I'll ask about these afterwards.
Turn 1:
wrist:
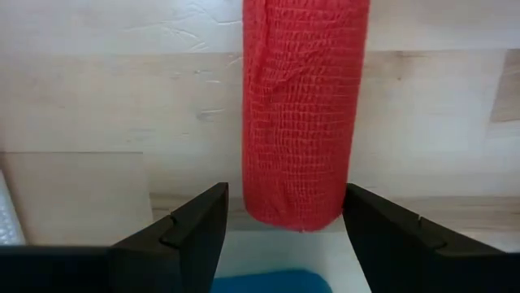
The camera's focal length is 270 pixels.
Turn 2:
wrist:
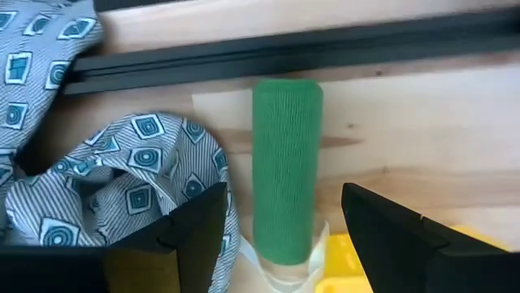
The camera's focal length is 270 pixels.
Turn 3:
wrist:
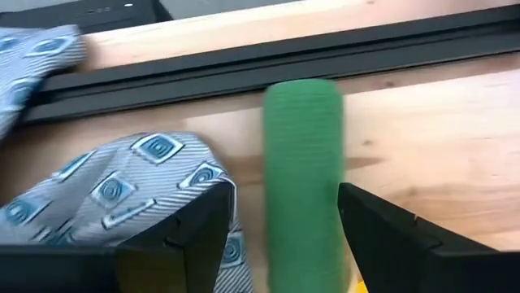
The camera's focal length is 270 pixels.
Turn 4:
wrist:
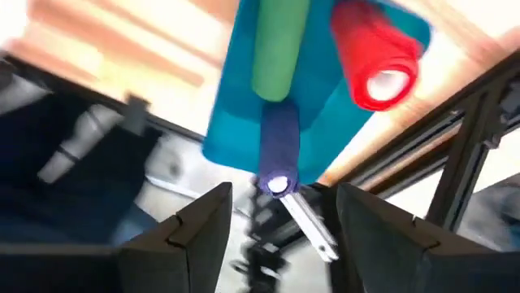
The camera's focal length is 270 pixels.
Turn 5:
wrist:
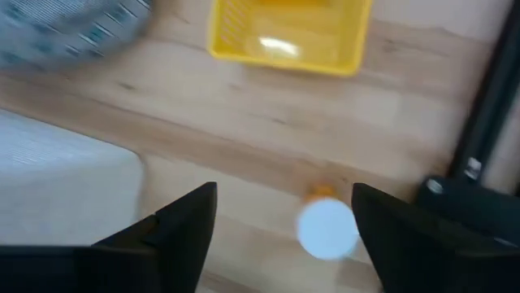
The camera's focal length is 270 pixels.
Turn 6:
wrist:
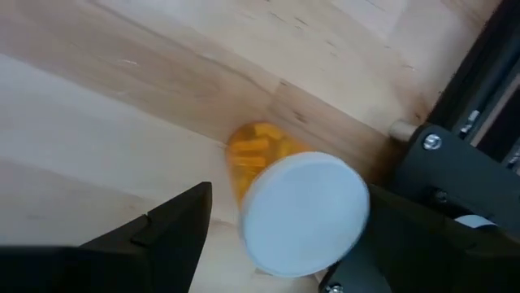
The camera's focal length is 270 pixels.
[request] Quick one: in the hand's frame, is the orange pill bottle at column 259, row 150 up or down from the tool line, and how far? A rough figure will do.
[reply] 1 cm up
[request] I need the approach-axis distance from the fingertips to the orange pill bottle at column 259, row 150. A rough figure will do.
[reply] 2 cm
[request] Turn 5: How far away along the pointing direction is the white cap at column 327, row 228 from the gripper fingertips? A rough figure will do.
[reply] 6 cm
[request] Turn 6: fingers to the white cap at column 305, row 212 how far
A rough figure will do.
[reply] 2 cm
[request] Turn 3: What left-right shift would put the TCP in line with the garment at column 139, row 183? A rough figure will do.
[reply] 7 cm to the left
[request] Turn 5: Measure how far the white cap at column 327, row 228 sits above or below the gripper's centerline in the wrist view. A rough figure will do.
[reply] 7 cm down
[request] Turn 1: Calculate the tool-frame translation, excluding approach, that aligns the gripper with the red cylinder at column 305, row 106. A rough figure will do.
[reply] 0 cm to the right; 4 cm up
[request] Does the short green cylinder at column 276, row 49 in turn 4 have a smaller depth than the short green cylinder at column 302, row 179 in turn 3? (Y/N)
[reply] N
